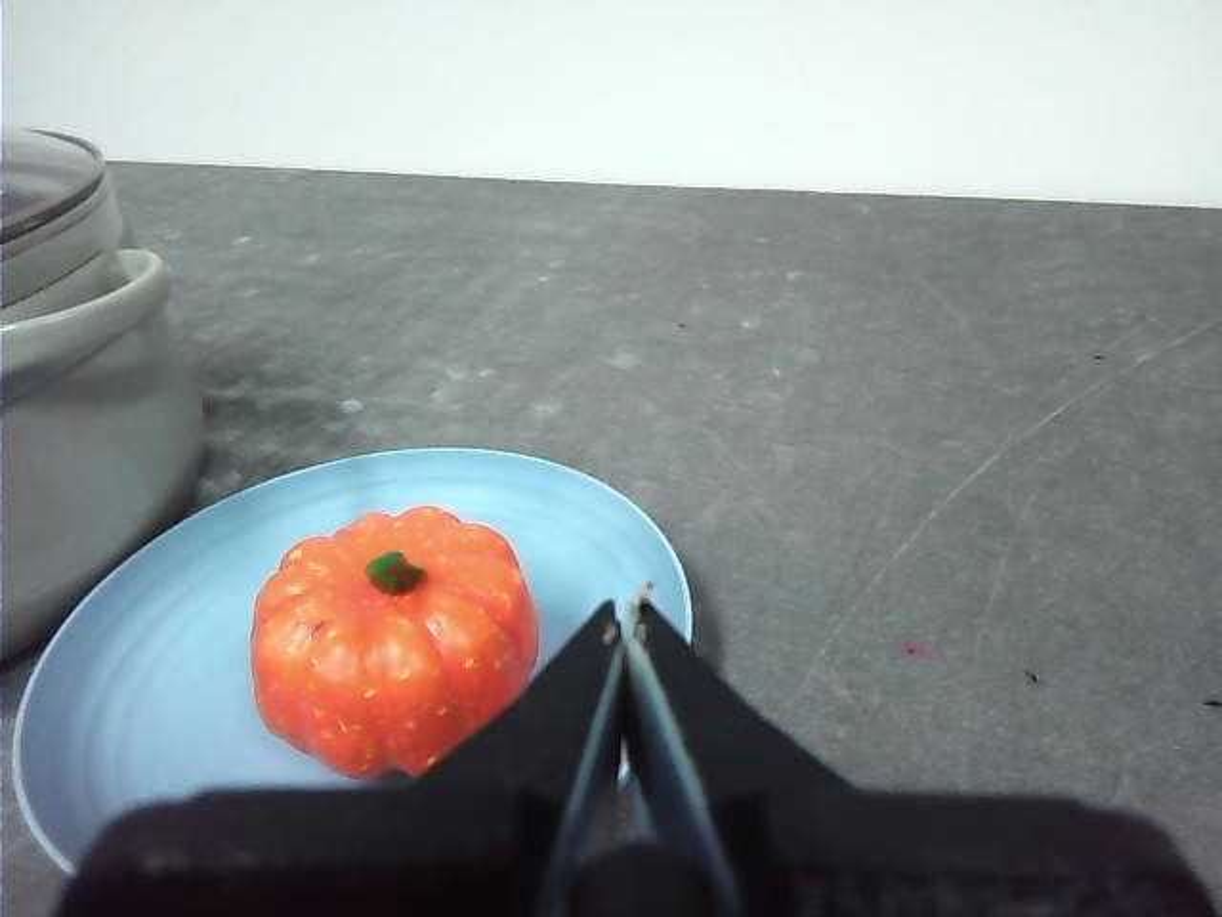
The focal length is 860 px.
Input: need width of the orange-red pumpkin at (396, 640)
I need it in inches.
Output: 3.0 inches
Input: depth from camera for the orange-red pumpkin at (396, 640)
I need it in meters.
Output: 0.224 meters
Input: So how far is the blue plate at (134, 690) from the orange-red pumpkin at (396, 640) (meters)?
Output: 0.115 meters
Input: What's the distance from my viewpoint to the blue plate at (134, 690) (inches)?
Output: 10.9 inches
